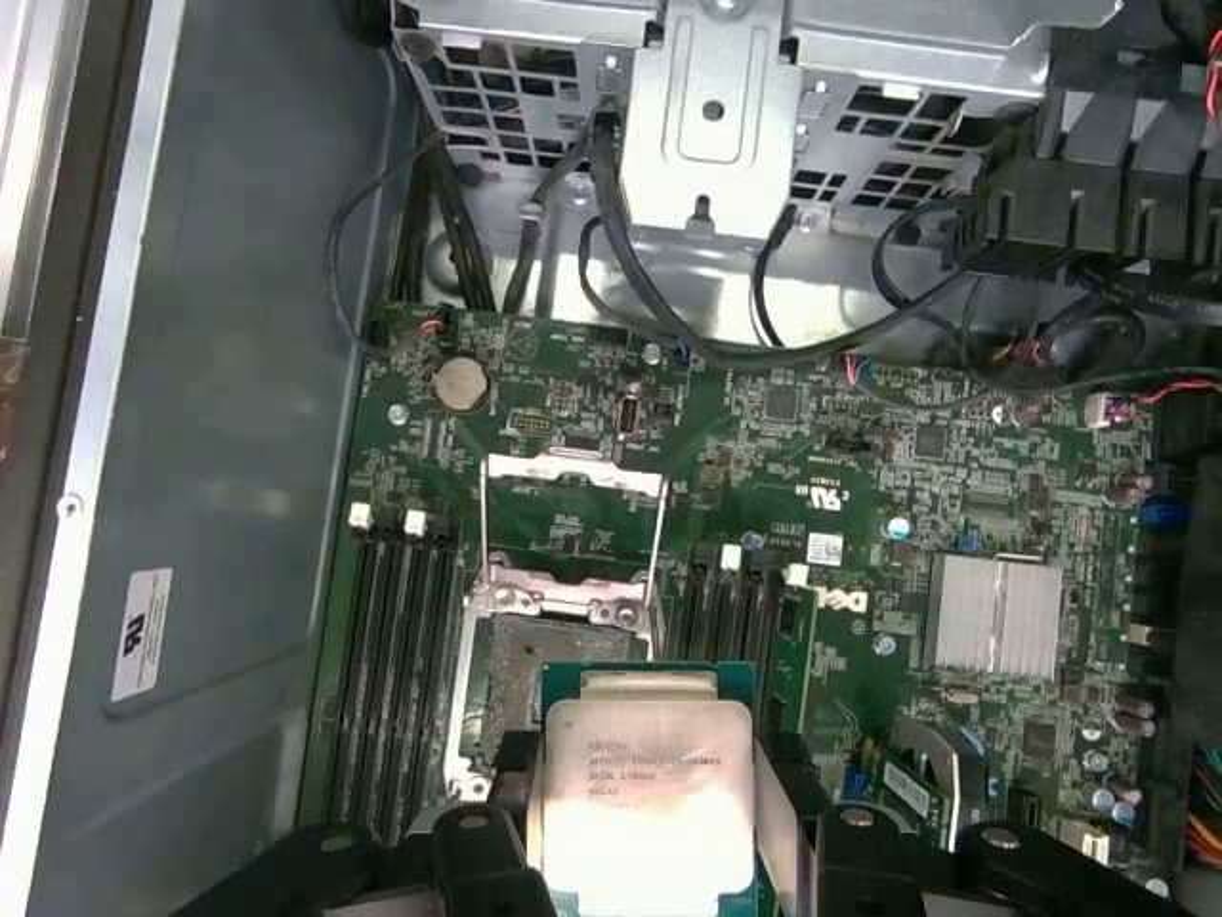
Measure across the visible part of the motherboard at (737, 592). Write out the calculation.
Physical size ≈ 30.1 cm
Edges: (333, 571), (1129, 614)
Size in the image = √((1129 − 333)² + (614 − 571)²) = 797 px
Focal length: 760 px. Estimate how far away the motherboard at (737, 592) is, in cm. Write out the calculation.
Distance = focal length × physical size ÷ size in the image = 760 × 30.1 ÷ 797 = 28.7 cm
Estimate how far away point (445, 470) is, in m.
0.291
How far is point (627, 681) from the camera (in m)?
0.161
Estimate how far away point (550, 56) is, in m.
0.229
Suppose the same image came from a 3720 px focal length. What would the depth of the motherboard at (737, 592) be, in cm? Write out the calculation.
Distance = focal length × physical size ÷ size in the image = 3720 × 30.1 ÷ 797 = 140.5 cm
